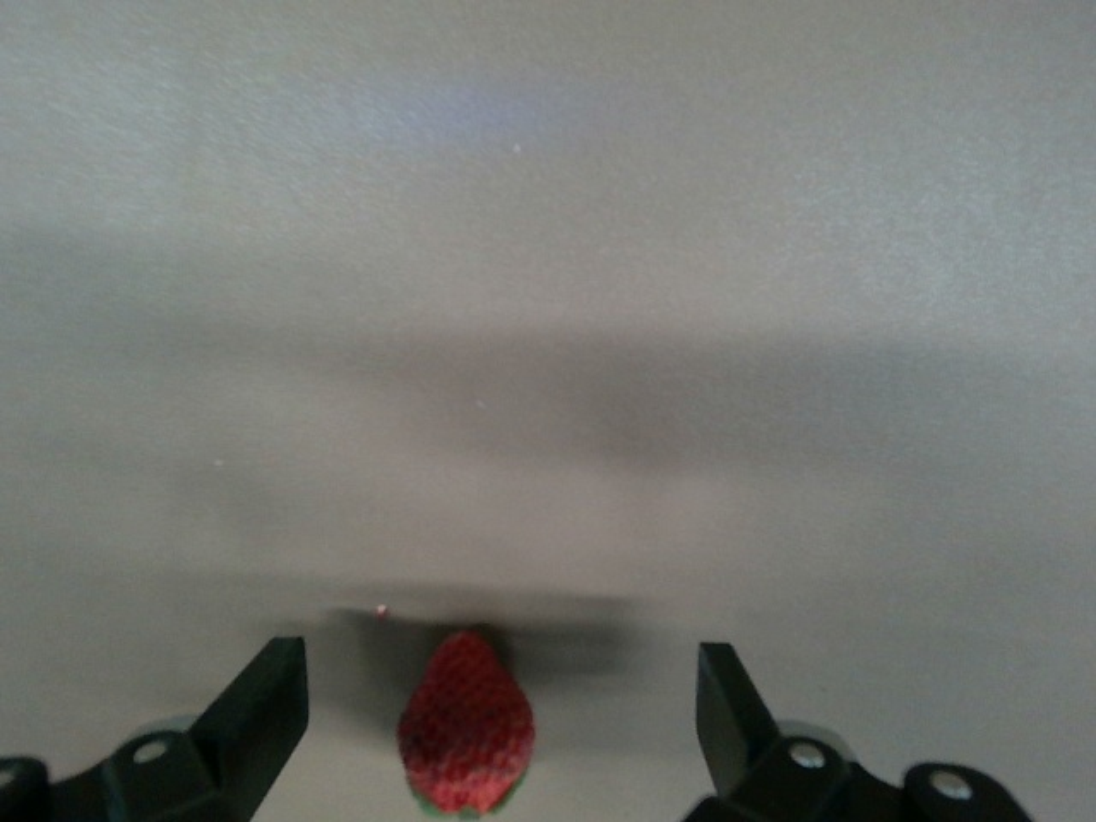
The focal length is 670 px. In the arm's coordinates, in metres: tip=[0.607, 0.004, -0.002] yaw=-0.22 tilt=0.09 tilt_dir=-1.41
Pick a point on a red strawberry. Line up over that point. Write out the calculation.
Red strawberry: at (466, 723)
Going straight down, the gripper lands at: (508, 654)
Offset right in the image ~ -0.009 m
Offset up in the image ~ -0.006 m
Image right, in the arm's axes = (cos(yaw), sin(yaw)) = (cos(-0.22), sin(-0.22)) = (0.976, -0.218)
Image up, in the arm's axes = (-sin(yaw), cos(yaw)) = (0.218, 0.976)
Move = offset right * image right + offset up * image up = -0.009 * (0.976, -0.218) + (-0.006) * (0.218, 0.976) = (-0.010, -0.004) m
Goal = tip + move = (0.607, 0.004) + (-0.010, -0.004) = (0.597, 0.000) m
Distance to move = sqrt((-0.010)**2 + (-0.004)**2) = 0.011 m
Already lined up (within 0.02 m)? 0.011 < 0.02, so yes
